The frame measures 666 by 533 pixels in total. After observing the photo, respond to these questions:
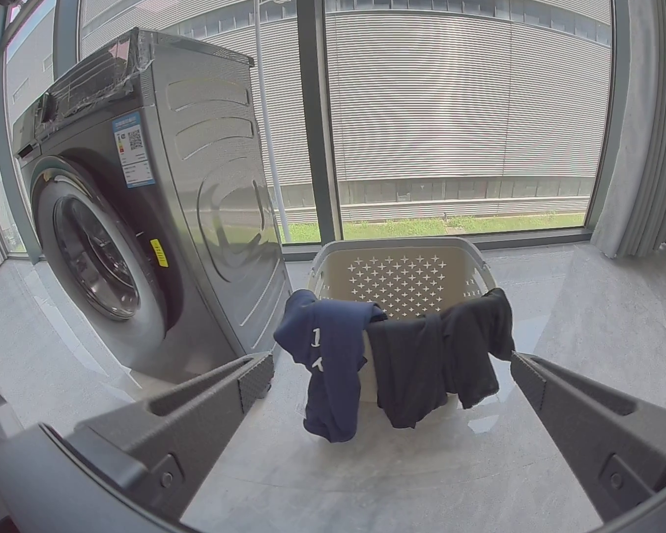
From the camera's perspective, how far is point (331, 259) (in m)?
0.651

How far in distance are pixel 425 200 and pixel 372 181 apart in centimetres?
26.6

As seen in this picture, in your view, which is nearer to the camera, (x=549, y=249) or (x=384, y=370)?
(x=384, y=370)

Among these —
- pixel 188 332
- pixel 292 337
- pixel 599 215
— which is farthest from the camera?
pixel 599 215

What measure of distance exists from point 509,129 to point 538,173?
29.1cm

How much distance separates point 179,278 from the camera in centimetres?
45.1

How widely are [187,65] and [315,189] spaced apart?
0.667m

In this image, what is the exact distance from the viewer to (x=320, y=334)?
43.5 cm

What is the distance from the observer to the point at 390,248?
2.084 feet

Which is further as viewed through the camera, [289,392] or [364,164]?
[364,164]

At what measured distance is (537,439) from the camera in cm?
43.1

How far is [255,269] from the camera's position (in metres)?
0.671

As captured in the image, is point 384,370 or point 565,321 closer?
point 384,370

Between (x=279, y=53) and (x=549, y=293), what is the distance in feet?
4.754

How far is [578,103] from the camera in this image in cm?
69.6

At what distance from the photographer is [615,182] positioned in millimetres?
688

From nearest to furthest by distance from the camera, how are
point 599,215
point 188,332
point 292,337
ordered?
point 292,337 < point 188,332 < point 599,215

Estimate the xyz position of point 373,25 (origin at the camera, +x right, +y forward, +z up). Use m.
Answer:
(0.112, 0.719, 0.923)

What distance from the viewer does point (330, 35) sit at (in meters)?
0.765

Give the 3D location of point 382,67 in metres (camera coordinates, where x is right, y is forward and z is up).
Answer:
(0.165, 0.811, 0.784)

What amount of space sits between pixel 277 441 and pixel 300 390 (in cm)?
15.4

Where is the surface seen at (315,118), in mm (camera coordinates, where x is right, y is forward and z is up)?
(-78, 826, 521)

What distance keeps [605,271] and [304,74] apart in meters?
1.551
